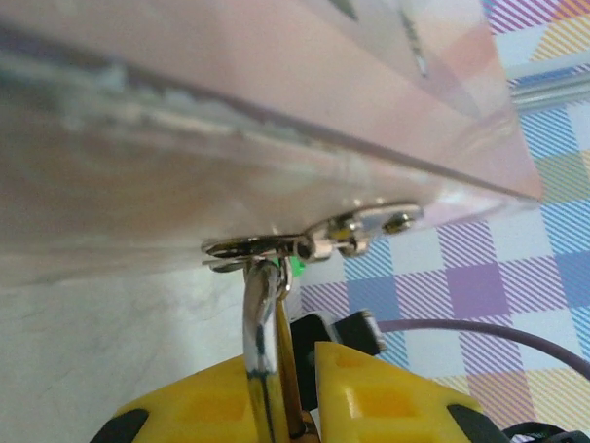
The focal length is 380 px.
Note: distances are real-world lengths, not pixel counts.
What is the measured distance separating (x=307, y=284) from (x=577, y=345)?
448 millimetres

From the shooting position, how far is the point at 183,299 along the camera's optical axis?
0.870 ft

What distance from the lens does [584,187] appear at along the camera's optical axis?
66.3 centimetres

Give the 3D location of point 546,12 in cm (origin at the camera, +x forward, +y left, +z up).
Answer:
(54.0, -35.7, 29.7)

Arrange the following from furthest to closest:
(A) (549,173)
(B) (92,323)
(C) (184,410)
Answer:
(A) (549,173) > (B) (92,323) > (C) (184,410)

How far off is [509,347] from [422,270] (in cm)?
18.2

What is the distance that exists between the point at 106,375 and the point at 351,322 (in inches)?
4.85

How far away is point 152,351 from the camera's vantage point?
220 mm

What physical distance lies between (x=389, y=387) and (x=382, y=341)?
0.134 metres

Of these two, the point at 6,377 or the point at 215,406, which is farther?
the point at 6,377

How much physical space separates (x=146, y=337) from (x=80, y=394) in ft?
0.177

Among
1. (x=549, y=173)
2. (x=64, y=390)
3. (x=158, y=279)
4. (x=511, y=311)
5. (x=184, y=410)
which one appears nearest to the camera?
(x=184, y=410)

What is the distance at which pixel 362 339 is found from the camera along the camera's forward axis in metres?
0.195

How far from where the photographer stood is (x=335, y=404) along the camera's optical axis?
65 millimetres

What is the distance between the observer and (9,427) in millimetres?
132

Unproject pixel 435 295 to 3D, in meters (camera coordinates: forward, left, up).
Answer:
(0.671, -0.246, -0.130)

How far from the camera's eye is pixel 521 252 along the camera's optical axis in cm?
65.9

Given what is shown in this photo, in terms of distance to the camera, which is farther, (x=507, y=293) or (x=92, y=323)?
(x=507, y=293)

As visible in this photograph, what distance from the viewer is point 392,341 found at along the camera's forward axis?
66.6cm

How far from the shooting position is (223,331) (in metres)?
0.323

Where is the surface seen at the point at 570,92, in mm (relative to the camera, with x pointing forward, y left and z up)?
(692, -500, 235)

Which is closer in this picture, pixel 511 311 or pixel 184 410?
pixel 184 410
